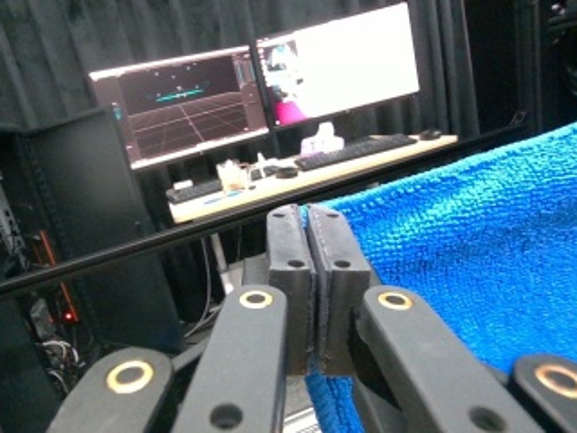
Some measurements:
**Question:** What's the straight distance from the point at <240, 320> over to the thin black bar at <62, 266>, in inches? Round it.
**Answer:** 38

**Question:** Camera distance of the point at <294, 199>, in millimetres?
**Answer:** 1075

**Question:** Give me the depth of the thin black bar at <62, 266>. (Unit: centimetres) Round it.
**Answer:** 88

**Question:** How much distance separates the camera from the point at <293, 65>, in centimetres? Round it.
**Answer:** 155

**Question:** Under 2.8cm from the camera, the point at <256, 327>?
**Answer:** No

